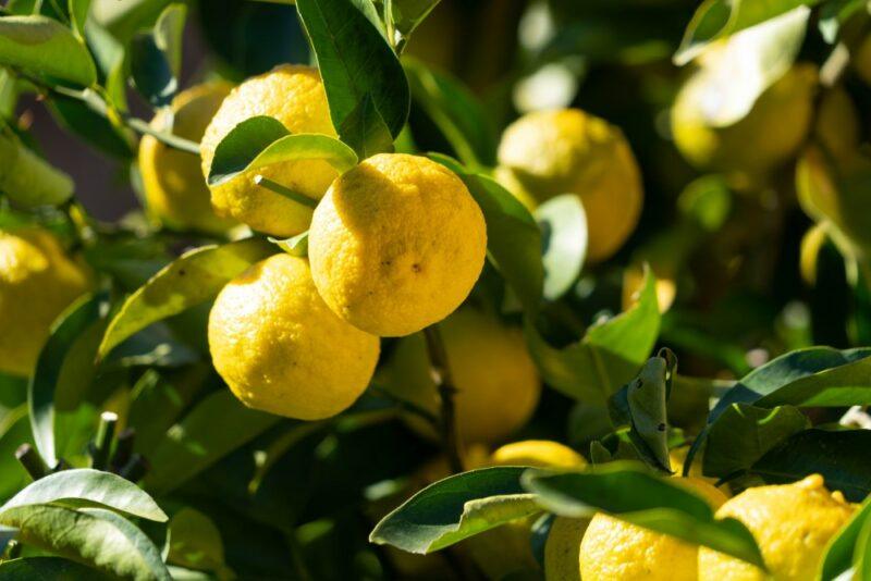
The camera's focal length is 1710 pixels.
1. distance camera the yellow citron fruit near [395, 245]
66.0cm
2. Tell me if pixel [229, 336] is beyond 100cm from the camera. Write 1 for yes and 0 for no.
0
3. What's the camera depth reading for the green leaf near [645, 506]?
58.1cm
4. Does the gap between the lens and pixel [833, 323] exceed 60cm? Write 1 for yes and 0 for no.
1
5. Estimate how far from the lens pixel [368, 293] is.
66.3cm
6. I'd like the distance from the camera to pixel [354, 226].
65.8cm
